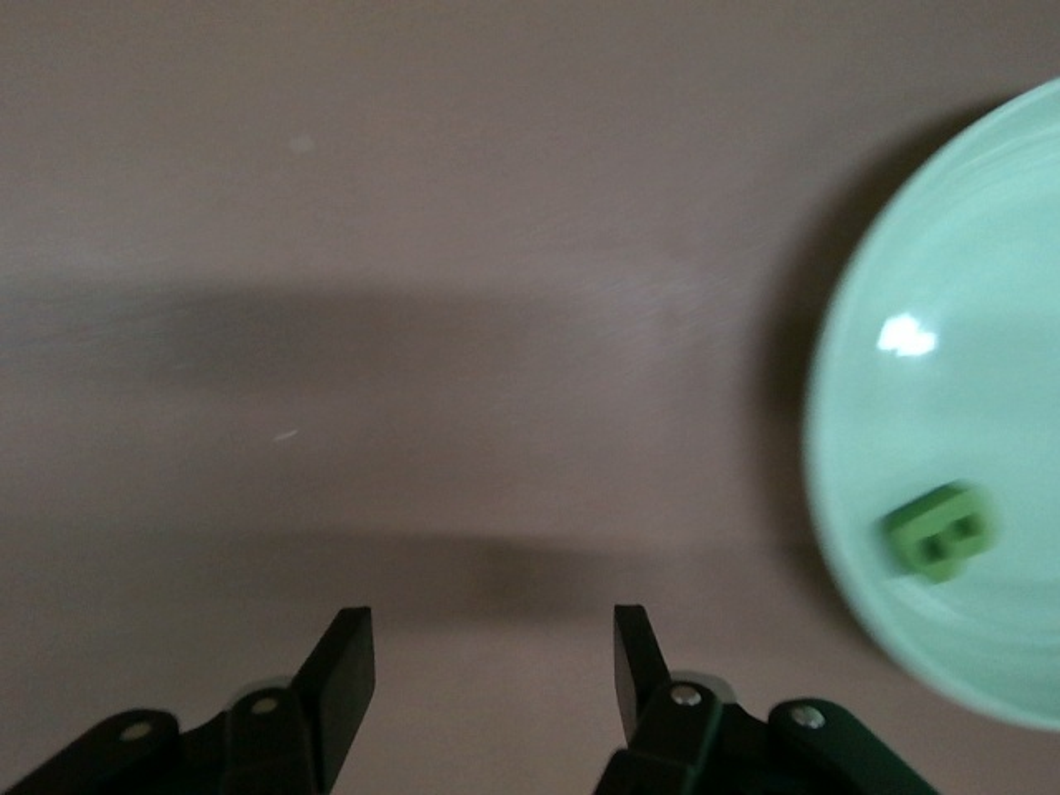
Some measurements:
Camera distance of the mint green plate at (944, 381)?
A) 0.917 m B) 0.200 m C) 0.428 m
B
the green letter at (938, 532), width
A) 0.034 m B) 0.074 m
A
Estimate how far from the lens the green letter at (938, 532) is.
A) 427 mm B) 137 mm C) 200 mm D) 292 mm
C
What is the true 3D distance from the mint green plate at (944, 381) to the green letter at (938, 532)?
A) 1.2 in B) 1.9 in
B
